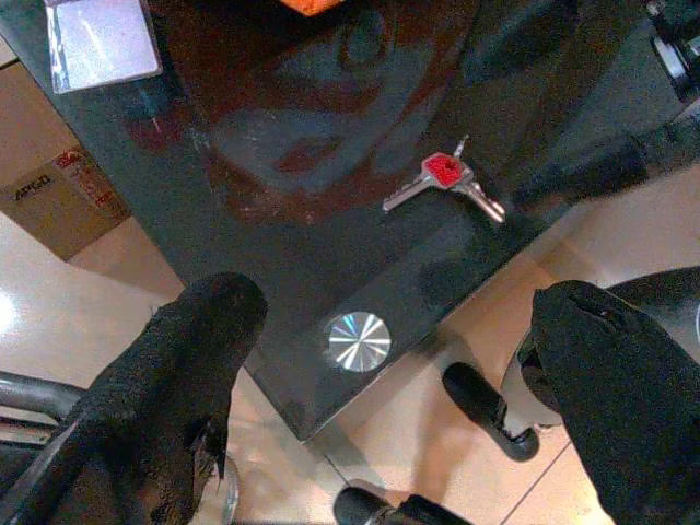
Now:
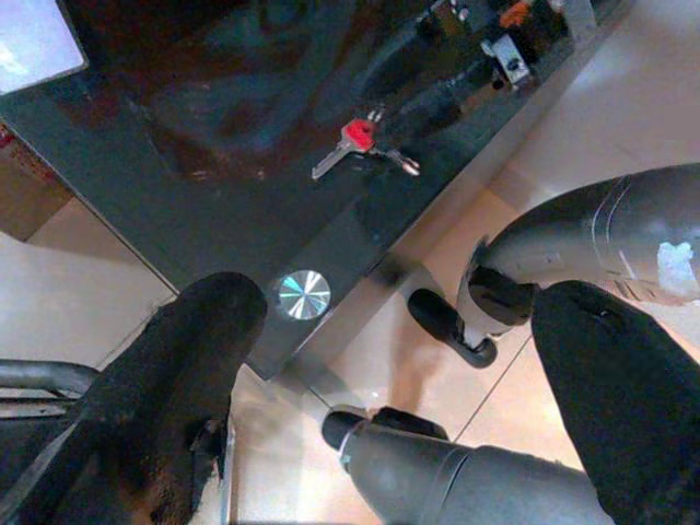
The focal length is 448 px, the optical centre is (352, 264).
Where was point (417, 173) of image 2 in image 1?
[501, 220]
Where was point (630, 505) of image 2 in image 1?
on the gripper
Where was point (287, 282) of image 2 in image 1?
[340, 324]
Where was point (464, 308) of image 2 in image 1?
[510, 391]
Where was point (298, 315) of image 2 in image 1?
[347, 364]
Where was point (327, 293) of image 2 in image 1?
[387, 343]
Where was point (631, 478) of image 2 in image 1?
on the gripper
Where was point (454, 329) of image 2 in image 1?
[494, 413]
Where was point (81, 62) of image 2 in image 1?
[156, 68]
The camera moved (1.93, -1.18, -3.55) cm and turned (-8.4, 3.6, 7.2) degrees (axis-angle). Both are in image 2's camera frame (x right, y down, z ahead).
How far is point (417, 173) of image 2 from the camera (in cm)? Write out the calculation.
Match in image 1: (501, 220)
Lens distortion: small
Without the rotation = (501, 220) rotated by (8.4, -3.6, -7.2) degrees = (463, 137)
Shift in x = 463 - 417 = 46 px
Pixels from centre = 463 - 352 = 111 px
Depth = (focal length * move right - pixels from centre * move ahead) / shift = (448 * 1.93 - 111 * (-3.55)) / 46 = (864.64 - (-394.05)) / 46 = 1258.69 / 46 = 27.4 cm
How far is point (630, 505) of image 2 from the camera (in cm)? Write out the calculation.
Match in image 1: it moves with the camera, so can't triangulate
Depth by eye ~ 6.7 cm
